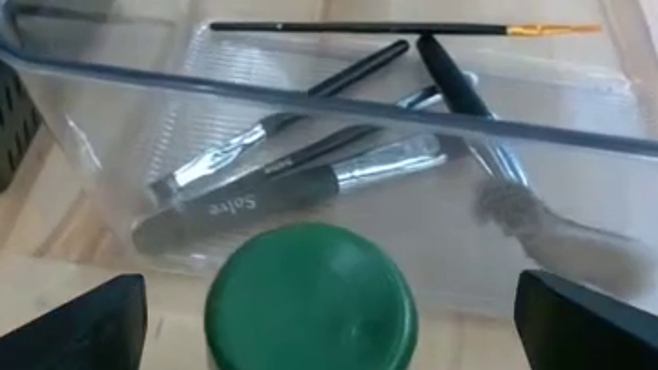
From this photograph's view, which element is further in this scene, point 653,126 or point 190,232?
point 653,126

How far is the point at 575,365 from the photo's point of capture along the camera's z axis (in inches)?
3.59

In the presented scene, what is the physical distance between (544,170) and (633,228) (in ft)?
0.117

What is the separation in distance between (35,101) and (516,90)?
21.0 cm

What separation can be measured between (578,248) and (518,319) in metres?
0.059

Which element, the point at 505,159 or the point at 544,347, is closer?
the point at 544,347

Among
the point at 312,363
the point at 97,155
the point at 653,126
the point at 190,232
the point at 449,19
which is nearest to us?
the point at 312,363

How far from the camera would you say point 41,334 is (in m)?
0.076

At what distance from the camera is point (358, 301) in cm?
9.1

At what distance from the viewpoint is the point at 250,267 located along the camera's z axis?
9.2 cm

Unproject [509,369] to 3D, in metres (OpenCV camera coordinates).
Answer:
(0.057, 0.059, 0.192)

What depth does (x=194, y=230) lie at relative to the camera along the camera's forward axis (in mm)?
191

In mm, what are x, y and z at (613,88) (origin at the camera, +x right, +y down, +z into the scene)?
(130, -44, 282)

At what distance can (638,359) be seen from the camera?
0.078 metres

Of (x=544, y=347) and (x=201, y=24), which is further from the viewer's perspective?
(x=201, y=24)

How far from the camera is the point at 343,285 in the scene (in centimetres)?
9.2

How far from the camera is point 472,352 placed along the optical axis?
7.64 inches

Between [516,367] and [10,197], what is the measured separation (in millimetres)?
185

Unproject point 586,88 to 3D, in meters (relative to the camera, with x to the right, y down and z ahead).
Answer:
(0.117, -0.044, 0.279)

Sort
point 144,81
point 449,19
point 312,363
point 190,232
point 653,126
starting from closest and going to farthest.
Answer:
point 312,363 < point 144,81 < point 190,232 < point 653,126 < point 449,19

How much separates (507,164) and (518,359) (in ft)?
0.301

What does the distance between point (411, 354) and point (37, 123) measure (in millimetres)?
184

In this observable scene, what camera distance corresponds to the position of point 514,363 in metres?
0.194
